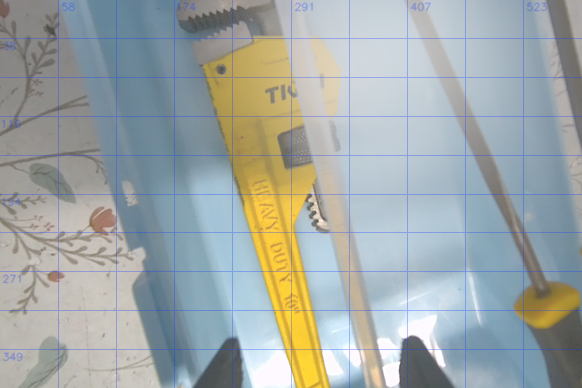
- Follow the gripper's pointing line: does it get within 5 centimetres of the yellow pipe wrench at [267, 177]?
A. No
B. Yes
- B. Yes
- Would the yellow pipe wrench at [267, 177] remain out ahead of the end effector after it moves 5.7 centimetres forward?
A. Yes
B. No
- A. Yes
